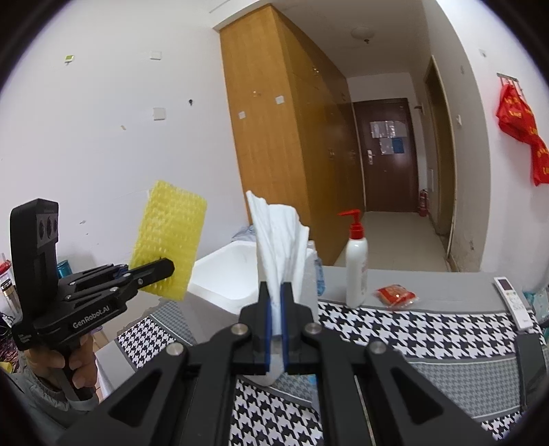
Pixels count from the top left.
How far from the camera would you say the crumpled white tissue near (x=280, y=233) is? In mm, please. The crumpled white tissue near (x=280, y=233) sits about 147 millimeters away.
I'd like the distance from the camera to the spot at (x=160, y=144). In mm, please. 1094 millimeters.
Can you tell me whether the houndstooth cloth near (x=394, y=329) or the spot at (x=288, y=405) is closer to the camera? The spot at (x=288, y=405).
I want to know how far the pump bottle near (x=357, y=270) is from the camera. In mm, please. Its depth is about 369 millimeters.
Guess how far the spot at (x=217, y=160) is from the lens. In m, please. The spot at (x=217, y=160) sits about 1.506 meters away.
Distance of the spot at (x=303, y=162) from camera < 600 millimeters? no
